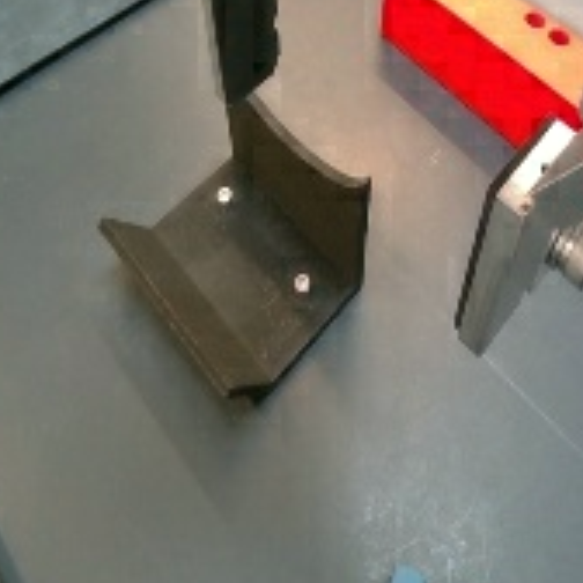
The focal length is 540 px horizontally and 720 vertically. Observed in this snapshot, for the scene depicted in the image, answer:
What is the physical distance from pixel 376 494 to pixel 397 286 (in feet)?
0.337

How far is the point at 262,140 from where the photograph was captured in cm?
34.1

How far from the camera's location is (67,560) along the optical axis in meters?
0.281

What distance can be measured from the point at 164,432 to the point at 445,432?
15.7 cm

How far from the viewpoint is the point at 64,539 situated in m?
0.285

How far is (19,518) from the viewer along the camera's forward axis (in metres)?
0.291

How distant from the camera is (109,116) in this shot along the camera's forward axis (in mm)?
419

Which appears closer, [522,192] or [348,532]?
[522,192]

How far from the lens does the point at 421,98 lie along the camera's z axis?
0.415 metres

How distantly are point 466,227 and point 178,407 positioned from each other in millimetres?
205

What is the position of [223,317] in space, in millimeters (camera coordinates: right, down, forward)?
(-40, 12, 329)

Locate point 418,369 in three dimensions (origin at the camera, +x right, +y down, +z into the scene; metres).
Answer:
(0.075, 0.035, 0.316)

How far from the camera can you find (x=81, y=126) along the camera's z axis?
0.416 metres

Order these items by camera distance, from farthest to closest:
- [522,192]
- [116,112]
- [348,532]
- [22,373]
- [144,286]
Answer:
[116,112] → [22,373] → [144,286] → [348,532] → [522,192]

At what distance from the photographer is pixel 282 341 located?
1.051 ft

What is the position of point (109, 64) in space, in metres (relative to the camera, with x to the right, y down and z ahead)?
(-0.147, -0.138, 0.446)

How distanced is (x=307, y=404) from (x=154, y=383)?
0.090 meters

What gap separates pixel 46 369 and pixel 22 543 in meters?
0.076

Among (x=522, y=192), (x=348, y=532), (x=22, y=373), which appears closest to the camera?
(x=522, y=192)

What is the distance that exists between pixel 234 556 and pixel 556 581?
0.162 metres

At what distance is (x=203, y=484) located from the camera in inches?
11.58

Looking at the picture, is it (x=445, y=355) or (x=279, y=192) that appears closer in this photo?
(x=445, y=355)

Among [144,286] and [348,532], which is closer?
[348,532]
